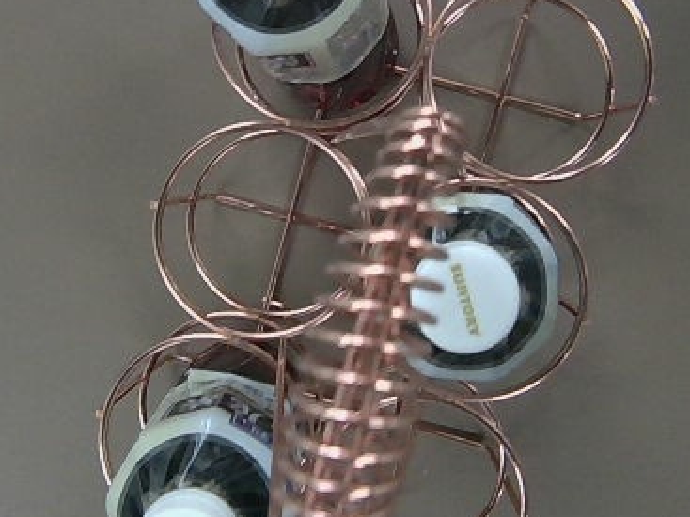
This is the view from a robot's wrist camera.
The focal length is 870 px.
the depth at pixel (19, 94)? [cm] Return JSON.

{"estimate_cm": 45.7}

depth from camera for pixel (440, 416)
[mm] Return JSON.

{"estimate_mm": 462}

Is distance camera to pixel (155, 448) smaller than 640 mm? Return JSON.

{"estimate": true}

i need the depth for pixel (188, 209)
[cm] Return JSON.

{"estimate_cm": 45.7}

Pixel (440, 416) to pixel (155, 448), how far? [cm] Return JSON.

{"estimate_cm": 19.1}

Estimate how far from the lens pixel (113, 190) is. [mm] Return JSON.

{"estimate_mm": 459}

